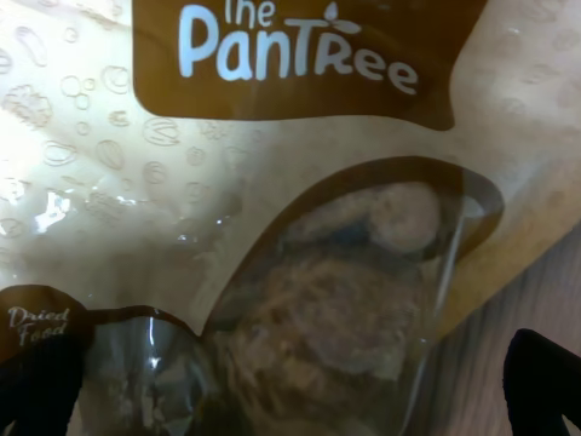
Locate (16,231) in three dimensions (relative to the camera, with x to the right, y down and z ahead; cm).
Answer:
(-6.0, 0.3, 8.1)

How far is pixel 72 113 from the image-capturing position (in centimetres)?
8.1

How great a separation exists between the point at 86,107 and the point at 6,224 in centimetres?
3.1

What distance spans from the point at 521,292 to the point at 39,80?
0.193 metres

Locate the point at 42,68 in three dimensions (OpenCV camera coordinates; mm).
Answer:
(-50, -30, 76)

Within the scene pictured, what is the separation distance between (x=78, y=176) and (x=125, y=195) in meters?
0.011

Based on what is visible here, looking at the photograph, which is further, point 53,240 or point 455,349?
point 455,349

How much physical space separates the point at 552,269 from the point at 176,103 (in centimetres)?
18.0

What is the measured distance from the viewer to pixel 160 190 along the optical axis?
0.090 m

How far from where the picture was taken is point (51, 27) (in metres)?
0.074

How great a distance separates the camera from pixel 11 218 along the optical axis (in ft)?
0.264

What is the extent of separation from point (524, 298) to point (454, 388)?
51 millimetres

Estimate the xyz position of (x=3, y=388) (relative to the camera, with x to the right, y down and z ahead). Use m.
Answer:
(-0.051, 0.030, 0.066)

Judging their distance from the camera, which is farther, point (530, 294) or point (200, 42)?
point (530, 294)

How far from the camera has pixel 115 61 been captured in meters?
0.081

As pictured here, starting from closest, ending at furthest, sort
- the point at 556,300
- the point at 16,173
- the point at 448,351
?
the point at 16,173
the point at 448,351
the point at 556,300

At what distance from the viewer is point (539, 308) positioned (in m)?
0.190

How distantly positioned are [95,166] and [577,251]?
0.205m

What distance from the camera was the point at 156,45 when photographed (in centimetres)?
8.2

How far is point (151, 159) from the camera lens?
0.288 feet

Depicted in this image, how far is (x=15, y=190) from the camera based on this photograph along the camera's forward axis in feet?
0.262

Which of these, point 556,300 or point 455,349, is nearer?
point 455,349

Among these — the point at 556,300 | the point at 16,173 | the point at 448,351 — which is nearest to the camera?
the point at 16,173
